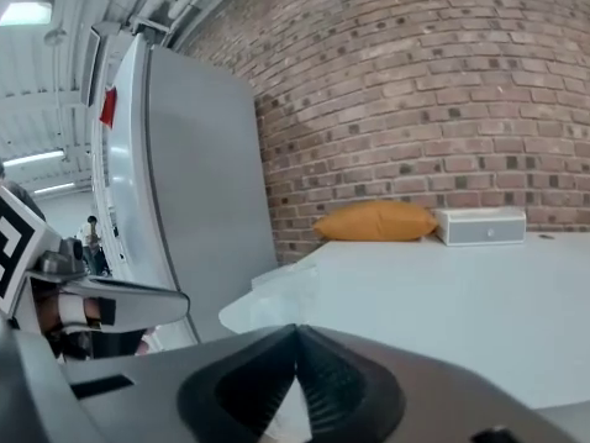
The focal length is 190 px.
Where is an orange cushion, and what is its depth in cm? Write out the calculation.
Position in the image: (369, 220)
Edges: (320, 220), (435, 220)
Size in the image = 435 - 320 = 115 px
True size: about 34.9 cm
Distance = focal length * true size / size in the image = 190 * 34.9 / 115 = 57.7 cm
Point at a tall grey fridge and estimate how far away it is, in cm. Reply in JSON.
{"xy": [186, 180], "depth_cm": 51.8}
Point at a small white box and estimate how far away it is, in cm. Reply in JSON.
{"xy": [461, 226], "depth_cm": 40.6}
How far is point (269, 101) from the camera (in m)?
0.797
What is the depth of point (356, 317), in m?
0.254
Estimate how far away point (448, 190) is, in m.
0.534
